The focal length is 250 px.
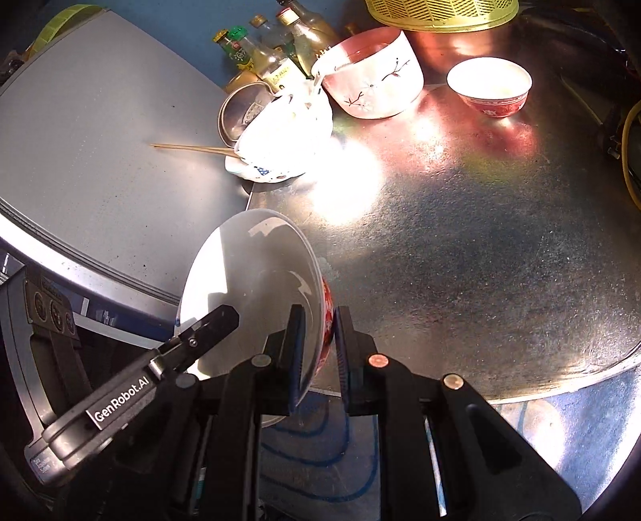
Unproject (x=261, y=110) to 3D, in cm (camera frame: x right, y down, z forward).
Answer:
(-9.5, -24.7, 36.5)

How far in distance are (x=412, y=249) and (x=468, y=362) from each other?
11.6 cm

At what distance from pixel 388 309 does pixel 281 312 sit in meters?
0.111

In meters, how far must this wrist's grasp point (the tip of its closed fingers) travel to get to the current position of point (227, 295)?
0.068

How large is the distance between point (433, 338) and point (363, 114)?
0.997 feet

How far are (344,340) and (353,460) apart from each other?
180mm

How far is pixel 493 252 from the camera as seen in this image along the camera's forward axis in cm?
17.2

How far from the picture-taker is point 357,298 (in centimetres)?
23.7

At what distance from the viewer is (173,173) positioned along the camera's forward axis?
0.373 m

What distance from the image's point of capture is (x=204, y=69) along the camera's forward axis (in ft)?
1.366

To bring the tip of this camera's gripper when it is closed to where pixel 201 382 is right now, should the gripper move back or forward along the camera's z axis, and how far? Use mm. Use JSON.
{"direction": "back", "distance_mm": 62}

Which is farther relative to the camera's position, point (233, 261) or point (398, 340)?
point (398, 340)

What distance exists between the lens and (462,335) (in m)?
0.164

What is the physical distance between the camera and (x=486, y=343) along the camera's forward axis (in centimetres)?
14.9

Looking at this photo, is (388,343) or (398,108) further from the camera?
(398,108)

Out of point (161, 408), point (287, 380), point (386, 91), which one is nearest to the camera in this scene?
point (161, 408)

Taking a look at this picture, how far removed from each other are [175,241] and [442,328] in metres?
0.402

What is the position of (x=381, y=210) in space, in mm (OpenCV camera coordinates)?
(72, -48, 261)

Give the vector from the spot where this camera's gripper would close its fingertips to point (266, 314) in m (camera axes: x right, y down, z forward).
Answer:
(-0.033, 0.002, 0.022)

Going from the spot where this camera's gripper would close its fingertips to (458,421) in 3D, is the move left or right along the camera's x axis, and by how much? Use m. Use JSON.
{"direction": "right", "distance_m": 0.037}

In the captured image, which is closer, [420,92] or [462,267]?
[462,267]

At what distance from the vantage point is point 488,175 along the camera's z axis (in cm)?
19.5

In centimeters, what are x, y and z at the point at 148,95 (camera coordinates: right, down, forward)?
(-32.9, -31.0, 31.9)

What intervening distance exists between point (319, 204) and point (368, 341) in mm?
255

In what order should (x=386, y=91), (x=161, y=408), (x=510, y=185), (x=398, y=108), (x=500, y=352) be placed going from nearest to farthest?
(x=161, y=408), (x=500, y=352), (x=510, y=185), (x=386, y=91), (x=398, y=108)

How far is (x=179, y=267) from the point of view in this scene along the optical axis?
0.370 metres

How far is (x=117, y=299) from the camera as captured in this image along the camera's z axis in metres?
0.274
